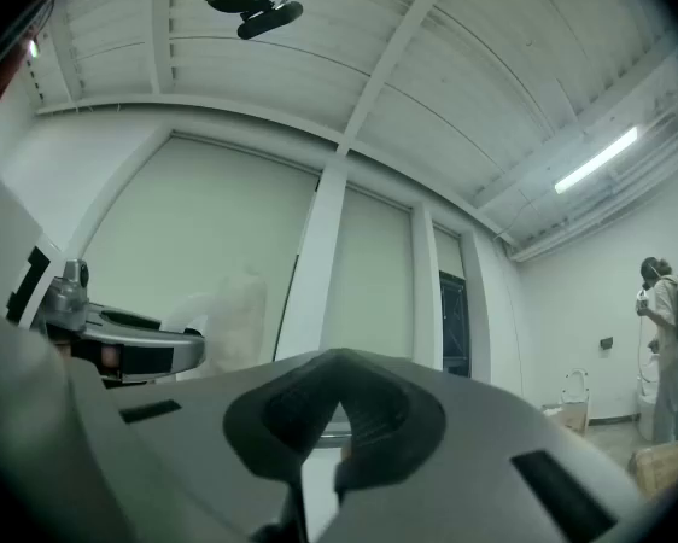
depth of point (405, 243)
A) 2.9 metres
B) 1.7 metres
Answer:
B
Estimate the camera's range to point (317, 281).
A) 0.7 metres
B) 1.1 metres
Answer:
B
I want to know how far point (444, 120) is from the camera.
A) 0.5 metres
B) 0.3 metres
C) 1.2 metres
D) 0.7 metres
Answer:
C
At what distance from the camera does point (502, 249) appear?
A) 2.2 metres
B) 4.8 metres
C) 21.5 metres
D) 10.1 metres
Answer:
A
please estimate depth for point (449, 185)
A) 1.2 metres
B) 0.5 metres
C) 0.8 metres
D) 1.8 metres
Answer:
D
